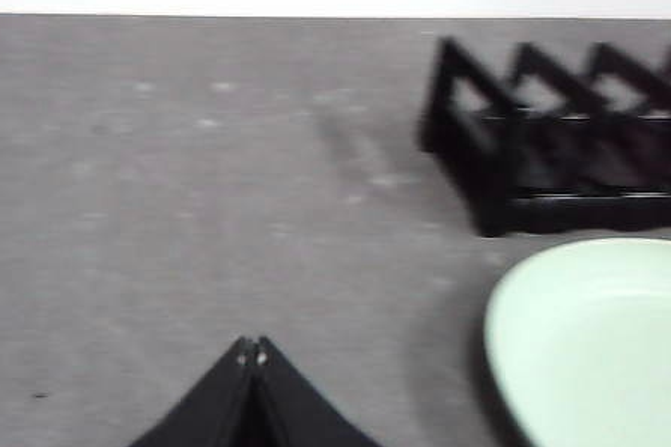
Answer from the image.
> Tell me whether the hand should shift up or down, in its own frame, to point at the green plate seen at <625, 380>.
down
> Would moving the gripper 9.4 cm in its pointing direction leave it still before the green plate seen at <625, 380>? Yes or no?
yes
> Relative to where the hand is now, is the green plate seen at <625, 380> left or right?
right
